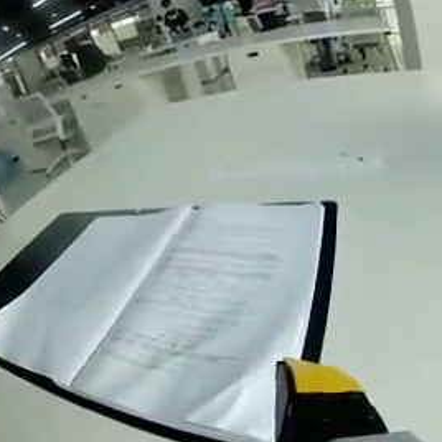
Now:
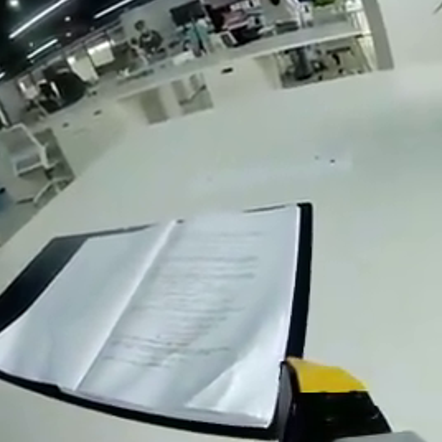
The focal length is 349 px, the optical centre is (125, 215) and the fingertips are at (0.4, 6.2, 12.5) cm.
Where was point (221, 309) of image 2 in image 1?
[233, 311]
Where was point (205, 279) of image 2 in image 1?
[218, 275]
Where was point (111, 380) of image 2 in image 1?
[109, 378]
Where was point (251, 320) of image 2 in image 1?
[265, 327]
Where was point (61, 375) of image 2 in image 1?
[56, 367]
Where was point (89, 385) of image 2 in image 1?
[85, 381]
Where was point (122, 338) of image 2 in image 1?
[124, 333]
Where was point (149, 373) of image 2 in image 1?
[150, 376]
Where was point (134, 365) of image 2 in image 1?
[134, 364]
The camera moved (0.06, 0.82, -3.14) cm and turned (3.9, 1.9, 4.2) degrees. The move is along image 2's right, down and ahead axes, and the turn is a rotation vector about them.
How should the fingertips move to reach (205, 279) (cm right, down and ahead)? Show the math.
Match in image 1: (218, 275)
Lens distortion: small
Corrected for the turn = (218, 275) rotated by (-3.9, -1.9, -4.2) degrees = (212, 293)
Shift in y = 293 - 279 = 14 px
Pixels from centre = 293 - 215 = 78 px
Depth = (focal length × move down - pixels from centre × move ahead) / shift = (349 × 0.82 - 78 × (-3.14)) / 14 = (286.18 - (-244.92)) / 14 = 531.1 / 14 = 37.9 cm
Right of the camera ≈ 9.0 cm
Down from the camera ≈ 7.2 cm
From the fingertips = (right, down, depth) - fingertips = (9.0, 7.2, 37.9) - (0.4, 6.2, 12.5) = (8.6, 1.0, 25.4) cm
Would closing now pinch that exact spot? no
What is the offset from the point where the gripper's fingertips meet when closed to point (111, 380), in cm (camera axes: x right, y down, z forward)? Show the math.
Match in image 1: (109, 378)
Lens distortion: large, but it has little effect on this depth
Corrected for the turn = (109, 378) rotated by (-3.9, -1.9, -4.2) degrees = (110, 409)
Shift in y = 409 - 380 = 29 px
Pixels from centre = 409 - 215 = 194 px
Depth = (focal length × move down - pixels from centre × move ahead) / shift = (349 × 0.82 - 194 × (-3.14)) / 29 = (286.18 - (-609.16)) / 29 = 895.34 / 29 = 30.9 cm
Right of the camera ≈ -1.3 cm
Down from the camera ≈ 15.8 cm
From the fingertips = (right, down, depth) - fingertips = (-1.3, 15.8, 30.9) - (0.4, 6.2, 12.5) = (-1.7, 9.6, 18.4) cm
Would closing now pinch that exact spot? no
